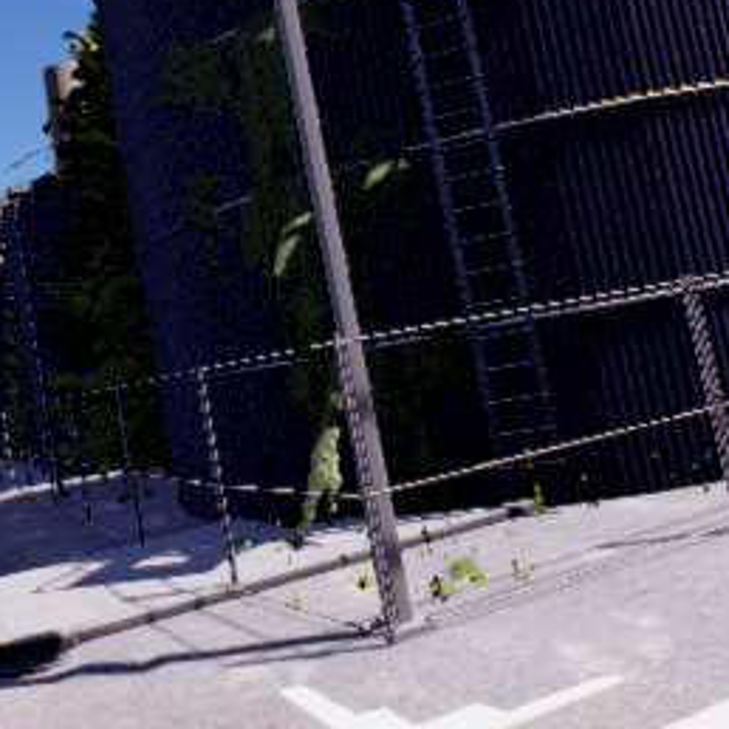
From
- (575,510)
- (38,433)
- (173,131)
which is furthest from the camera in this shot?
(38,433)

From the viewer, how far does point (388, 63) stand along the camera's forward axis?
1496 centimetres

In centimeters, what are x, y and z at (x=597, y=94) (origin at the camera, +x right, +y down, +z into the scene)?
(365, -439, 1458)

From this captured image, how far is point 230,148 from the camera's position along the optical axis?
16541 mm

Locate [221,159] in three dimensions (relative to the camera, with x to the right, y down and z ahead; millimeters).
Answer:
(-2772, -3980, 16756)

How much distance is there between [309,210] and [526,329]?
4.24 m

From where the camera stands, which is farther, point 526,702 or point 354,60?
point 354,60

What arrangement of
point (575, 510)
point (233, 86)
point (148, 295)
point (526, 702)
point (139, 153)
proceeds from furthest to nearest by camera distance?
1. point (148, 295)
2. point (139, 153)
3. point (233, 86)
4. point (575, 510)
5. point (526, 702)

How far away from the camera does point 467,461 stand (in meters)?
15.1

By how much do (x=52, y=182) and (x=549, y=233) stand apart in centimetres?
2625

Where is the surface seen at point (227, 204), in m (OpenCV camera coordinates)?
(-2.67, -3.11, 16.83)

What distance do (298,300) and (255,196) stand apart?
2147 millimetres

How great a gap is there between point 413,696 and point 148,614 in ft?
15.2

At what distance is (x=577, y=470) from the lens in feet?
48.5

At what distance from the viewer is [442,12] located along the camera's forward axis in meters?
14.7

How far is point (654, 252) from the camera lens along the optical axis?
1466 cm

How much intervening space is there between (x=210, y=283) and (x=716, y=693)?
40.0 feet

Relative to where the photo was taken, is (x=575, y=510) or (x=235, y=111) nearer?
(x=575, y=510)

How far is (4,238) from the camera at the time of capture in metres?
37.4

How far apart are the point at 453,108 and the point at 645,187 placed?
326cm

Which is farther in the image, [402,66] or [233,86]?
[233,86]

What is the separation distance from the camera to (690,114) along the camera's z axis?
48.4ft

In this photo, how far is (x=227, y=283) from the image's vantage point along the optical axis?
1715 centimetres
